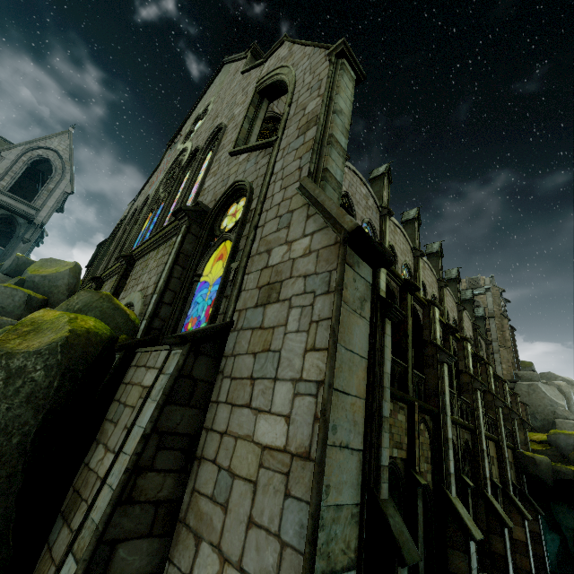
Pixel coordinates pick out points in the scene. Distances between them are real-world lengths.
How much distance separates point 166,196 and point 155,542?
16438 millimetres

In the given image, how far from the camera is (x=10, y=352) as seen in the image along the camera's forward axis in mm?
5020

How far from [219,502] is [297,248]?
399cm

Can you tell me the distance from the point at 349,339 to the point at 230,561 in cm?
299

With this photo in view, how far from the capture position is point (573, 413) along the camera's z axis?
35531 mm

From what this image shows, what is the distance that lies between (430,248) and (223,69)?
25.4m

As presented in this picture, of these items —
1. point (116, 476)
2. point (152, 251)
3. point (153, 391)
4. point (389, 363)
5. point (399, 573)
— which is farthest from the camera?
point (152, 251)

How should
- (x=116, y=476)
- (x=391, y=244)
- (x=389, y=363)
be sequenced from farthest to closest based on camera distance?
(x=391, y=244) > (x=389, y=363) > (x=116, y=476)

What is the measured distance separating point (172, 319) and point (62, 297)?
53.6 feet

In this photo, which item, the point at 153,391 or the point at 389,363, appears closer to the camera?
the point at 153,391

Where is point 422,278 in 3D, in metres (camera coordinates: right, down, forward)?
(11.98, -0.75, 25.31)

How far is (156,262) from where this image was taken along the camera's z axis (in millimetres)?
10734

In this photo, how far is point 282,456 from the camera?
11.5 ft

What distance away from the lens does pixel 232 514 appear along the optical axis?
364 cm

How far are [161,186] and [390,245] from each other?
16.6 metres

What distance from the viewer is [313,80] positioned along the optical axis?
8.28m

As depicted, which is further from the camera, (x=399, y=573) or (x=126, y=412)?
(x=399, y=573)

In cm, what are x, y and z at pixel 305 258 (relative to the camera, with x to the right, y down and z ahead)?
(31, -48, 490)

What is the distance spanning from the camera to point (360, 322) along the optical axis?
4168 mm

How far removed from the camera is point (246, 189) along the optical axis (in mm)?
8305

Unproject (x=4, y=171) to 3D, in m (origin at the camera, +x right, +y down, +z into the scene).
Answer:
(-22.65, -9.25, 23.05)

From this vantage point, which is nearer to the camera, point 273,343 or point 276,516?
point 276,516

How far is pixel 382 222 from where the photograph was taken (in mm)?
20359
